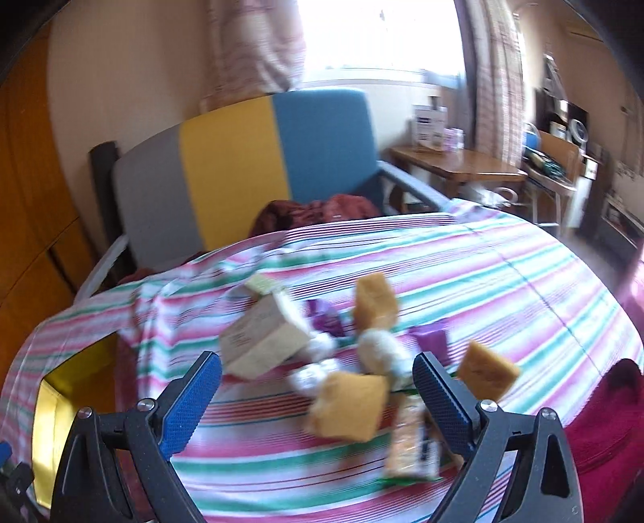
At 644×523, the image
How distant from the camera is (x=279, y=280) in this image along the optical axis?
41.2cm

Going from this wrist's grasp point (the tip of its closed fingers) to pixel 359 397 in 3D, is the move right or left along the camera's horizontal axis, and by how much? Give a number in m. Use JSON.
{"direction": "right", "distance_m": 0.037}

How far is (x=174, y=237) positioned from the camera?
2.931 feet

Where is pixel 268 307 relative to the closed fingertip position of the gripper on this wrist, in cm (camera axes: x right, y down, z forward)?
(-5.2, -0.8, 12.9)

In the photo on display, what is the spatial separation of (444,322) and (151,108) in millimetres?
1381

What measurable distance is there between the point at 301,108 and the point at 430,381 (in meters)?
0.972

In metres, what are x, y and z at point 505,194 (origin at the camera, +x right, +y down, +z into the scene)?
(0.786, -0.359, 0.761)

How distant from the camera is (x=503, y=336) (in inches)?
10.46

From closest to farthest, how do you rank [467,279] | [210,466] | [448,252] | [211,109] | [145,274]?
[210,466] → [467,279] → [448,252] → [145,274] → [211,109]

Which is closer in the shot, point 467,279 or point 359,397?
point 359,397

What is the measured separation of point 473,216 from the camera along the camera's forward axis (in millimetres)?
539

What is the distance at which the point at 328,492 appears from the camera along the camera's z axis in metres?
0.167

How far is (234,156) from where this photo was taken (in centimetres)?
79.8

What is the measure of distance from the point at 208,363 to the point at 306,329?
163 mm

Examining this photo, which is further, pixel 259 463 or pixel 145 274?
pixel 145 274

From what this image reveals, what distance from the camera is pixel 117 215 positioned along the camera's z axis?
84.9 centimetres

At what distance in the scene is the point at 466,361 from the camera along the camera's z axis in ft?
0.708

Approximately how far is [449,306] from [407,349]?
0.104 metres

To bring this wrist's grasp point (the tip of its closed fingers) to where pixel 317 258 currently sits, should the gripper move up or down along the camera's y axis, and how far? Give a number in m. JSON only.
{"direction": "up", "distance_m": 0.076}

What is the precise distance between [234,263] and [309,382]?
0.966ft

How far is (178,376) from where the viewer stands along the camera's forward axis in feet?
0.931

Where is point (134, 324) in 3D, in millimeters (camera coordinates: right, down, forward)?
(-344, 82, 372)

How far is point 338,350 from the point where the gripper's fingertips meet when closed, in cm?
18.0

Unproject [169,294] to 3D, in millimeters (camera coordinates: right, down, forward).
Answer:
(-288, 27, 424)

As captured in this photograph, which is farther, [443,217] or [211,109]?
[211,109]

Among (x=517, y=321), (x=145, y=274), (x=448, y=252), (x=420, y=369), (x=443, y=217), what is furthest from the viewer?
(x=145, y=274)

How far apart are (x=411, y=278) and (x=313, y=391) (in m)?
0.249
